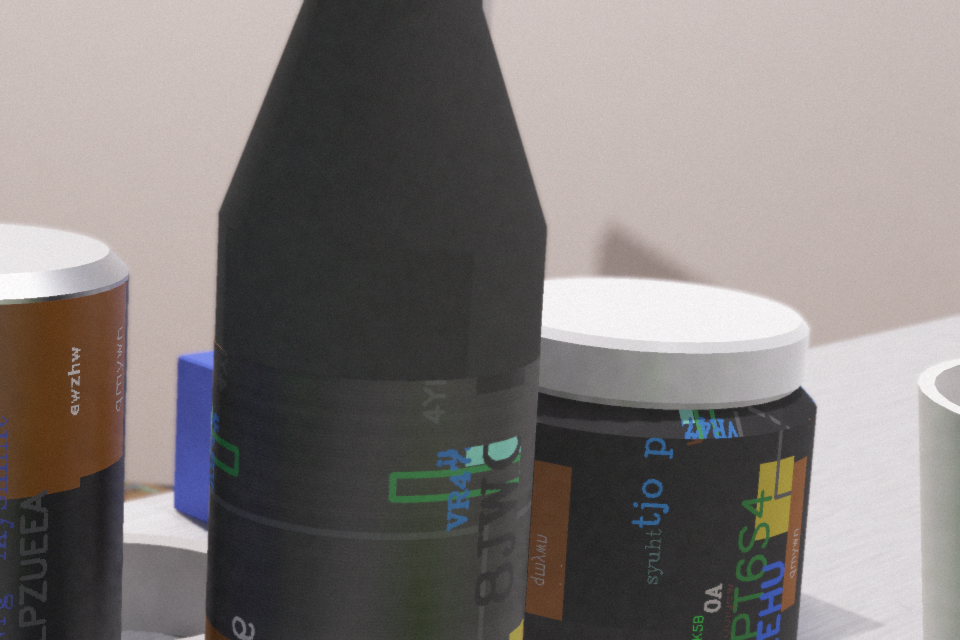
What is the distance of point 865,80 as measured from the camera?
10.831 feet

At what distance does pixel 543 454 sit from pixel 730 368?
0.044m

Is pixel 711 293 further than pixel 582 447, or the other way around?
pixel 711 293

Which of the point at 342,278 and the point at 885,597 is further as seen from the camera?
the point at 885,597

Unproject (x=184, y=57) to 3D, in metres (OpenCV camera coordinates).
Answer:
(-0.450, -0.400, 3.386)

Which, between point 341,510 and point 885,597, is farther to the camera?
point 885,597

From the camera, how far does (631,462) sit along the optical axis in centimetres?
47.6

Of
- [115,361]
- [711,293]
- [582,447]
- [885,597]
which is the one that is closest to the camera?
[115,361]

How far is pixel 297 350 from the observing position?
0.383m

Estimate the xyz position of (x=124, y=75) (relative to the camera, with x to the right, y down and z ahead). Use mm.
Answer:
(-543, -374, 3400)

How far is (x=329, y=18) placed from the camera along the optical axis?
0.385 m

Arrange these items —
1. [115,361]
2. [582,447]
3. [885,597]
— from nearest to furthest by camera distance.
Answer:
[115,361], [582,447], [885,597]

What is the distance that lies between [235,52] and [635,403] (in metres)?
2.959

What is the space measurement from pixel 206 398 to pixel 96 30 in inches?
110.37

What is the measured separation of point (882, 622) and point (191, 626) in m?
0.193

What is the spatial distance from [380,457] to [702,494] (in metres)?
0.116

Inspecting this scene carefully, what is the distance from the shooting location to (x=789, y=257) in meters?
3.364

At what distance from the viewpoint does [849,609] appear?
633 millimetres

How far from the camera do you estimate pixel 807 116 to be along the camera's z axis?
10.891 ft

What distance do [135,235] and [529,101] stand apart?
64.7 centimetres

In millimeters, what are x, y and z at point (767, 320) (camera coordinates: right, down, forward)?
(65, 0, 504)

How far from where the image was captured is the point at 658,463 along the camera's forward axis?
47.6cm

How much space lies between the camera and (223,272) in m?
0.396
